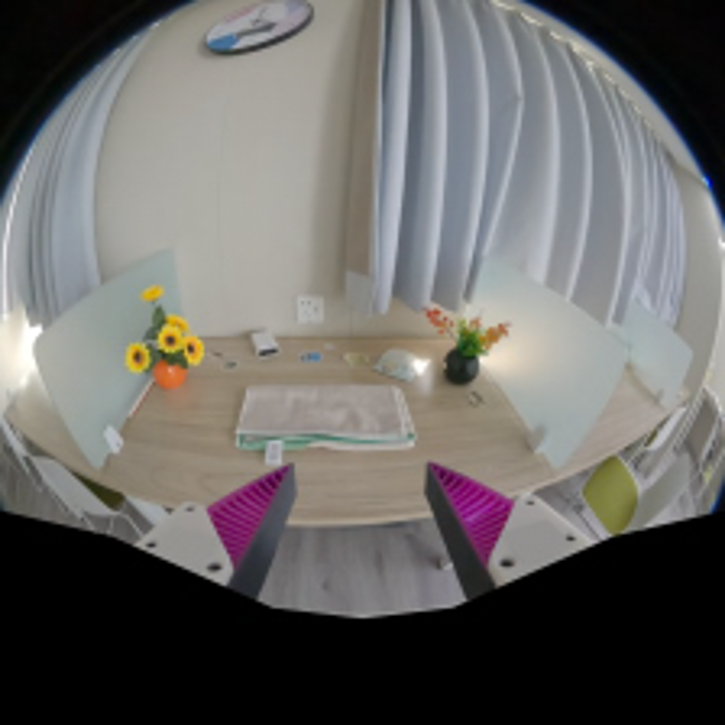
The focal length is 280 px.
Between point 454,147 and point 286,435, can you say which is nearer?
point 286,435

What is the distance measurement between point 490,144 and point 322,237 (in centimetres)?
59.8

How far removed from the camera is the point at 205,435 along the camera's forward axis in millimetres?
526

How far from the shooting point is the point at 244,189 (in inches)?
24.93

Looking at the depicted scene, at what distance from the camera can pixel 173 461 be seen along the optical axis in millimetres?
451

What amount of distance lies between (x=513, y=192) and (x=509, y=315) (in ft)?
1.38

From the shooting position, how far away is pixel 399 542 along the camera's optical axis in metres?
1.11

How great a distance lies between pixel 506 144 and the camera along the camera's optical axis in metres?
0.56

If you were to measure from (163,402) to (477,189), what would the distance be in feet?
3.27

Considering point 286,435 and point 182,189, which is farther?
point 182,189

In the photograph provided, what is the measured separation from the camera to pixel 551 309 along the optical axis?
52.1 cm

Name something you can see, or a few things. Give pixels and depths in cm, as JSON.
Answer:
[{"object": "plant", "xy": [464, 351], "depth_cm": 72.2}, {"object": "wooden table", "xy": [195, 432], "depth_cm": 52.8}]

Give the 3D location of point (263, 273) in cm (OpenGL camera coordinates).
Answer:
(-29.7, 26.4, -78.6)

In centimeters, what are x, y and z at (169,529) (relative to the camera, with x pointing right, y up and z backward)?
(-6.9, -6.0, -6.8)

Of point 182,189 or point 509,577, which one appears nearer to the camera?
point 509,577

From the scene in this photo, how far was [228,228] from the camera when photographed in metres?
0.69

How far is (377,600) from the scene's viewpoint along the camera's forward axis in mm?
849

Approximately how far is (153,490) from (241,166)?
2.685 feet
